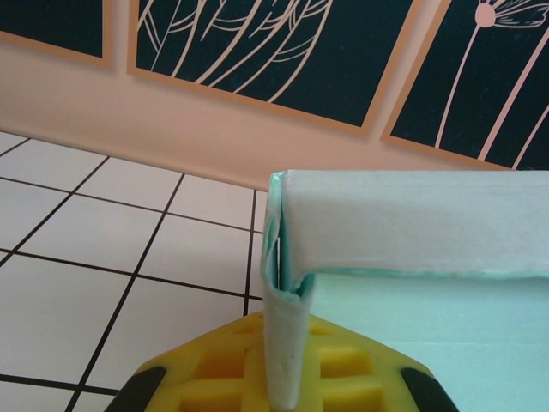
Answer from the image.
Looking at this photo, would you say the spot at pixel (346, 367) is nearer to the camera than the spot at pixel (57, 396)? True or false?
True.
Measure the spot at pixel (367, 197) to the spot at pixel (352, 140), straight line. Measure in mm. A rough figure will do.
433 millimeters.
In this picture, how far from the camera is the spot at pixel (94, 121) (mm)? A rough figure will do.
465 millimeters.
